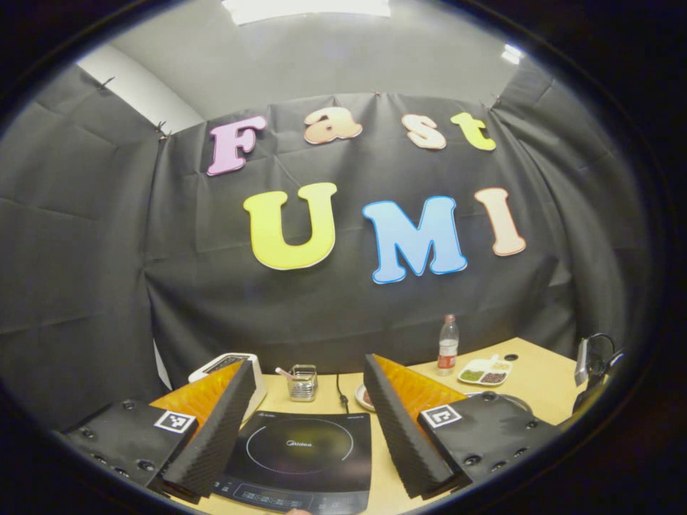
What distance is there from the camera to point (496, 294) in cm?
79.4

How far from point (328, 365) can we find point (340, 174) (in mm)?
844

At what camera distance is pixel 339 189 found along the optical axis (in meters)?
0.86

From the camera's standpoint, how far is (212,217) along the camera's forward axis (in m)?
0.81

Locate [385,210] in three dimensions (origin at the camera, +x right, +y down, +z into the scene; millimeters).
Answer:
(164, -201, 850)

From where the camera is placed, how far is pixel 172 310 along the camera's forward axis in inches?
29.48

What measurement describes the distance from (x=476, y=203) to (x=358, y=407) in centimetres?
97.6

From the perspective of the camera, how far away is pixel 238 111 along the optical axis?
955 millimetres

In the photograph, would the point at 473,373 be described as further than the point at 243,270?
No

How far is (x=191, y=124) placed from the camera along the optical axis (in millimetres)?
1700

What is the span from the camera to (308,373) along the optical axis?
0.65m

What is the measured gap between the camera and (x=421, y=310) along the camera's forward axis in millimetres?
805

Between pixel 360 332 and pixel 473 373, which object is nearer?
pixel 473 373

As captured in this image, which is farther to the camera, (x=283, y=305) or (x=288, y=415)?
(x=283, y=305)

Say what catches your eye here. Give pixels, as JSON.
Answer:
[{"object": "black induction cooktop", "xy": [301, 458]}]

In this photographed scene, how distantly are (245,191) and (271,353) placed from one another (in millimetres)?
747

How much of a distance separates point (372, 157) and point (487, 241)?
2.053 feet

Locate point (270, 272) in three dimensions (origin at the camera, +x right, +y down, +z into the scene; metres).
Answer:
(-0.265, 0.061, 0.799)
